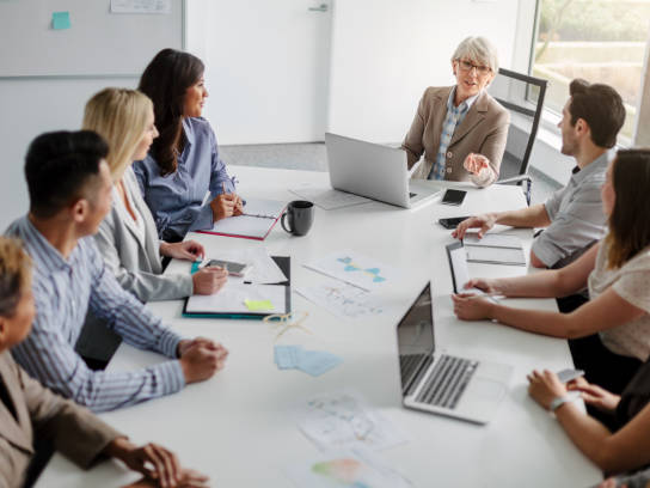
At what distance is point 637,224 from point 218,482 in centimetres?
119

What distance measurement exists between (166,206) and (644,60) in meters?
3.01

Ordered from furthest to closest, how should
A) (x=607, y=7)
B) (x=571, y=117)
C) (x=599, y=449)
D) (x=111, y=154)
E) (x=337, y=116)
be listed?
(x=337, y=116) > (x=607, y=7) > (x=571, y=117) > (x=111, y=154) > (x=599, y=449)

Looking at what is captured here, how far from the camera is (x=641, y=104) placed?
162 inches

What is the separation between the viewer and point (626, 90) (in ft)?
16.0

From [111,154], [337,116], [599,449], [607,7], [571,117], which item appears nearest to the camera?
[599,449]

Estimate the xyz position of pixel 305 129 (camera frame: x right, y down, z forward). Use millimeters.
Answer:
(-163, -944, 6050)

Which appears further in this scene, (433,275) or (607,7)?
(607,7)

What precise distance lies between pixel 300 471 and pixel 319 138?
4.92 metres

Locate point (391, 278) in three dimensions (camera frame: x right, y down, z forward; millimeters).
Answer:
(198, 102, 2181)

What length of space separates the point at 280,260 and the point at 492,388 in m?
0.87

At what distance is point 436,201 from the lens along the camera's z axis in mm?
2876

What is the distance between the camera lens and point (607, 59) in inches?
200

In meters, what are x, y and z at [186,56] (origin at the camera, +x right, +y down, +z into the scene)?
(-0.49, -0.67, 2.62)

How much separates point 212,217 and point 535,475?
151cm

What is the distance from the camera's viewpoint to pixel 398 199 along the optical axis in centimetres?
276

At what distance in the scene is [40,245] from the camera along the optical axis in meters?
1.60

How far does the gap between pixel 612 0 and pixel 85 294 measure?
14.6 feet

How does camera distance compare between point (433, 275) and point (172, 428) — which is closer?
point (172, 428)

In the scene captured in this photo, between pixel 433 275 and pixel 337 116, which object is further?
pixel 337 116

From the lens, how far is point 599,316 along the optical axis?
6.01 ft

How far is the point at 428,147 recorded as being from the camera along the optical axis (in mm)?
3461

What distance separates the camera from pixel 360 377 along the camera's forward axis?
166 cm
